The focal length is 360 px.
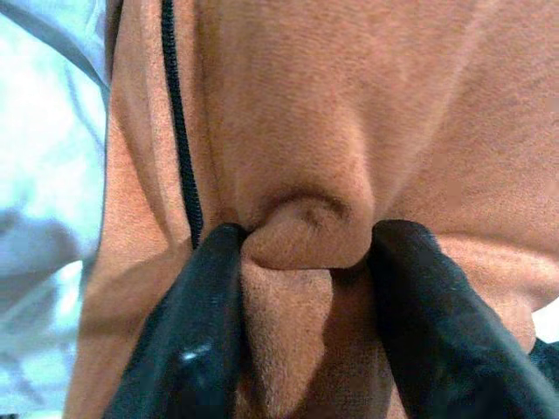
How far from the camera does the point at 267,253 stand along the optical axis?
0.243 ft

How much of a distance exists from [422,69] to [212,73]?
45mm

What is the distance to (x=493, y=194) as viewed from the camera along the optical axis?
0.09 meters

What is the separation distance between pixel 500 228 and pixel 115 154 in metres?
0.12

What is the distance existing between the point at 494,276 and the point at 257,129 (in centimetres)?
8.1

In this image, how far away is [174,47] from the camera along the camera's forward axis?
81 millimetres

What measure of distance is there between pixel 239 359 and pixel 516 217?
0.08m

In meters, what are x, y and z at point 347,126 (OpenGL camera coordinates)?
(0.011, 0.015, -0.063)

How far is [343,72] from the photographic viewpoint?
60 millimetres

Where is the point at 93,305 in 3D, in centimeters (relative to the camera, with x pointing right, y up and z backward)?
(-6.6, -3.4, -12.3)

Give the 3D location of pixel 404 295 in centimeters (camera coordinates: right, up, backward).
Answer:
(2.3, -1.7, -6.8)

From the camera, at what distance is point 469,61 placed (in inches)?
2.68

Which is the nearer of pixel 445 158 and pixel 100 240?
pixel 445 158

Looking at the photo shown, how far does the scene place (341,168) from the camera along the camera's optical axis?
66 mm

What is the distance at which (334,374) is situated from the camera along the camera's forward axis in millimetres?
74

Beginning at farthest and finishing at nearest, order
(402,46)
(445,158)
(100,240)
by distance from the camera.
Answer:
(100,240) → (445,158) → (402,46)

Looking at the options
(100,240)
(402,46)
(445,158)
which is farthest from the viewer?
(100,240)

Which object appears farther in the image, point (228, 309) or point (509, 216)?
point (509, 216)

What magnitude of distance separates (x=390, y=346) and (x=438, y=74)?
0.05 meters

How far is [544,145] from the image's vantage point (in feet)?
0.27

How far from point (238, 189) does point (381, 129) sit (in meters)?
0.04

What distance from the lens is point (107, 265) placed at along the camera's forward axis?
122 mm
